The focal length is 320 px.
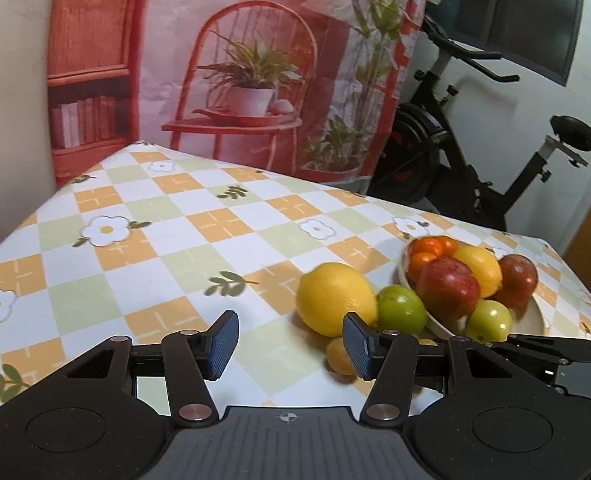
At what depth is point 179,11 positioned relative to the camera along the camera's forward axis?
0.539 metres

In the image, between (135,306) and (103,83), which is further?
(103,83)

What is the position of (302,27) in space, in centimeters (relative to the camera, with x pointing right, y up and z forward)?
(2.3, 60.3, 76.2)

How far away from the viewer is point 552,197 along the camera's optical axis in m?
1.096

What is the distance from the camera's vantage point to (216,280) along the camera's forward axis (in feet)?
0.894

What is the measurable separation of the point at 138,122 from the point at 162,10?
26.9 centimetres

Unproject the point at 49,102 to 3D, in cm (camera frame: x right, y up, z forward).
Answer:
(-51.4, 29.1, 47.3)

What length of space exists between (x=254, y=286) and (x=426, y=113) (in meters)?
1.272

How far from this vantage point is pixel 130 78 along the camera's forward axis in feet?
1.850

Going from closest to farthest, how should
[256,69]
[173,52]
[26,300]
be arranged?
1. [26,300]
2. [173,52]
3. [256,69]

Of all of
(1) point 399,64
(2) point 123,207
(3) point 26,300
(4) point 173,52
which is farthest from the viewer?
(1) point 399,64

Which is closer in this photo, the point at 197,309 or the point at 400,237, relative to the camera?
the point at 197,309

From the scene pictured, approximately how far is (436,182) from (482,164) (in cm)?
29.3

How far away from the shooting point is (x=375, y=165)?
4.508ft

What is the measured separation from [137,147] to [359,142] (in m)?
0.938

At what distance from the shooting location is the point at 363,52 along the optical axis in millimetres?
956

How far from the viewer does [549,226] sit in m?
1.131

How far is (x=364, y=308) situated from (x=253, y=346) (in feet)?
0.278

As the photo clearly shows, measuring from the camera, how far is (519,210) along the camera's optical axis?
124.9 cm

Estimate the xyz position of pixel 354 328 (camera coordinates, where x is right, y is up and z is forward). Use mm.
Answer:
(25, -37, 128)

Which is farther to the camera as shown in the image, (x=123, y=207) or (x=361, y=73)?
(x=361, y=73)

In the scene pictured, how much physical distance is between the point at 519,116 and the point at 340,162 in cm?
89.9

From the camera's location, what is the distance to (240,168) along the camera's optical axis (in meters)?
0.487
